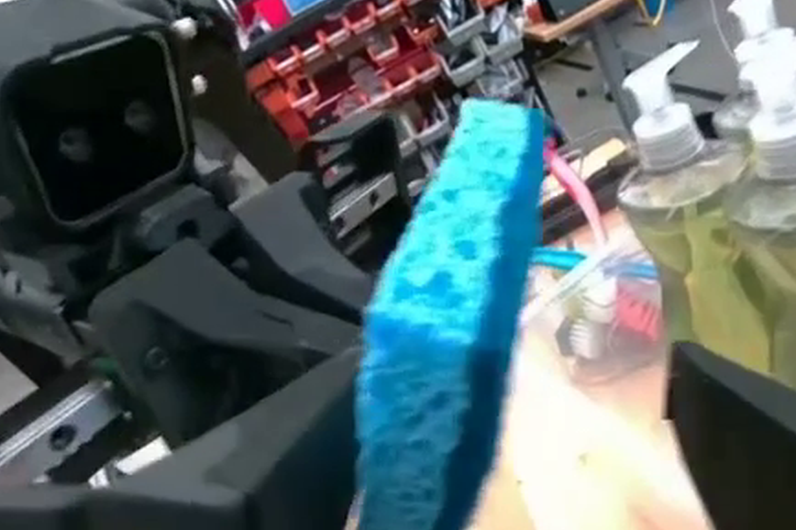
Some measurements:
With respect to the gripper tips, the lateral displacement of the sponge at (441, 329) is 1.2 cm left.
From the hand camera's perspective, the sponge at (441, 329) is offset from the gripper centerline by 2.7 cm up.
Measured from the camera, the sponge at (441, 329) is 6.2 cm away.
